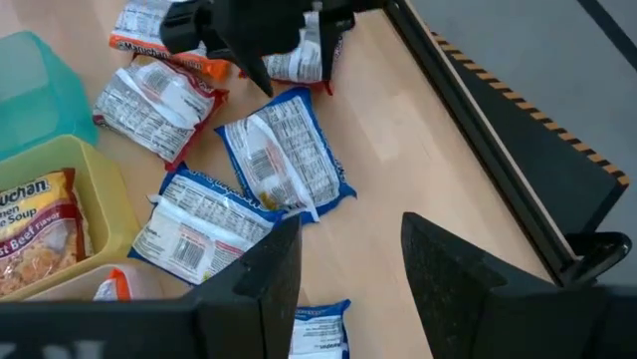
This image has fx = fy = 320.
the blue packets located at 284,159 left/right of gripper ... left
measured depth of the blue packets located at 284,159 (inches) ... 13.4
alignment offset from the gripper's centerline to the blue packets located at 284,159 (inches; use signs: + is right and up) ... -1.8, -1.8
